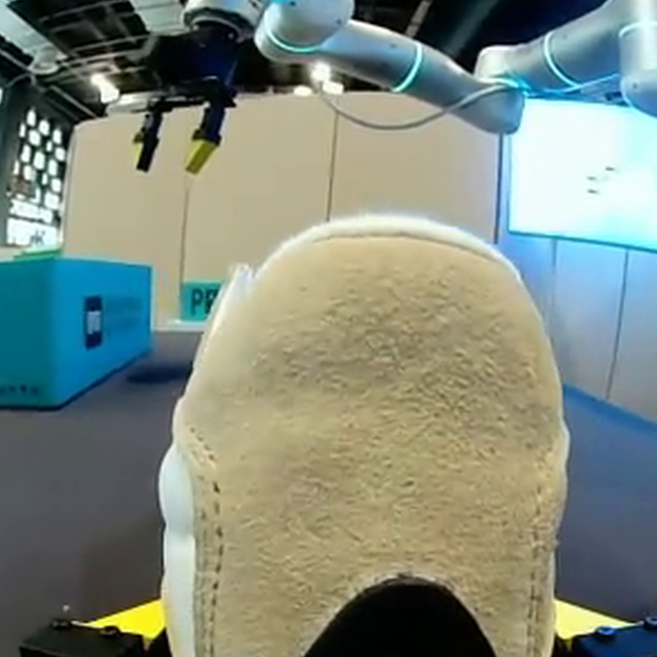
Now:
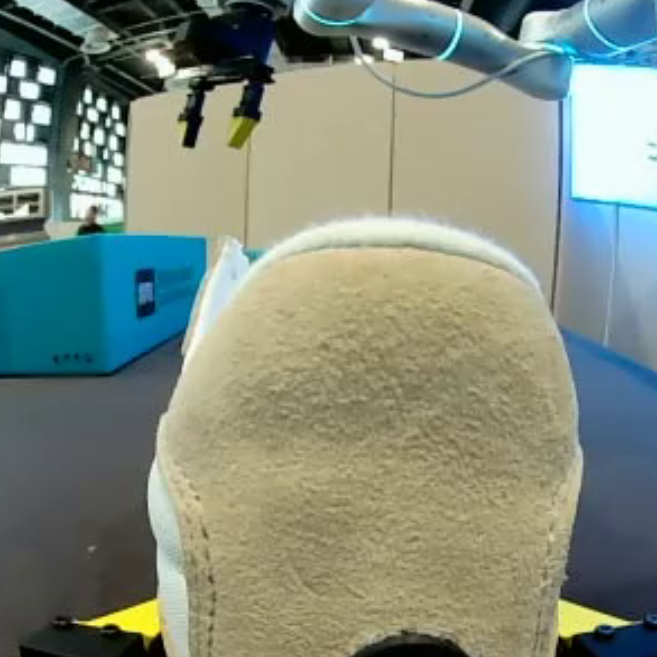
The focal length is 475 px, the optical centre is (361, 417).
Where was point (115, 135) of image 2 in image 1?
[55, 160]
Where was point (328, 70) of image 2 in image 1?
[275, 99]
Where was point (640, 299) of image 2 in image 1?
[575, 328]
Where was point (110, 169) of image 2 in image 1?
[48, 195]
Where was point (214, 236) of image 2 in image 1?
[159, 265]
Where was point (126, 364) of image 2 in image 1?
[74, 397]
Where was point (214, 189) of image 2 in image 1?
[154, 218]
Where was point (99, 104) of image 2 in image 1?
[42, 127]
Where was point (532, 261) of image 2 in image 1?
hidden
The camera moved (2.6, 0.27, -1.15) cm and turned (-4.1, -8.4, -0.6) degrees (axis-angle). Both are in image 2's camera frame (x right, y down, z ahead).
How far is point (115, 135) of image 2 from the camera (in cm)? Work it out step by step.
Same point in image 1: (55, 160)
Lens distortion: too large to triangulate
Depth ≈ 533.6 cm
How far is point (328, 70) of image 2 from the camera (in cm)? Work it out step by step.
Same point in image 1: (275, 99)
Lens distortion: too large to triangulate
Depth ≈ 194.6 cm
